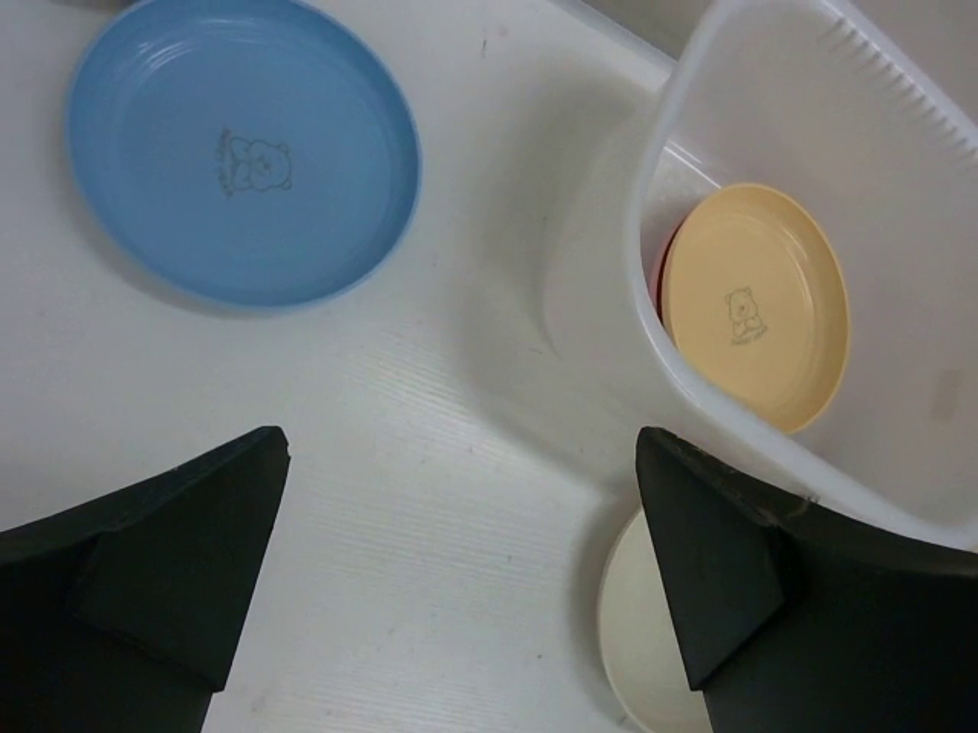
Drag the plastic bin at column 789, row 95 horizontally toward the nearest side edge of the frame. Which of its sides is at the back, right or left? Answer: Left
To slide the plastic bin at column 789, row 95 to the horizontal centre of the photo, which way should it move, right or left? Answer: Left
